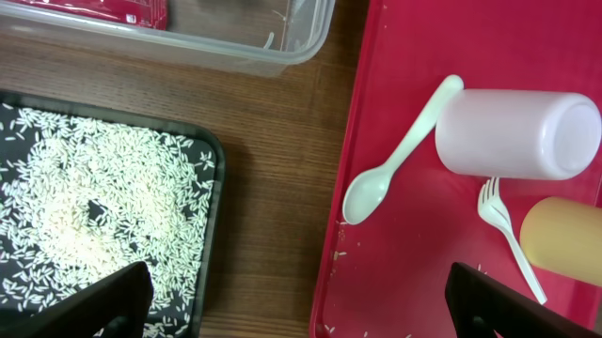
the red tray at (514, 45) position wrt fingertips ... 199 mm to the right, then 53 mm up, then 234 mm forward
forward gap from fingertips along the approach axis to the black tray at (20, 99) ... 139 mm
Image vertical correction to aim the fingers at the black tray at (20, 99) ... Up
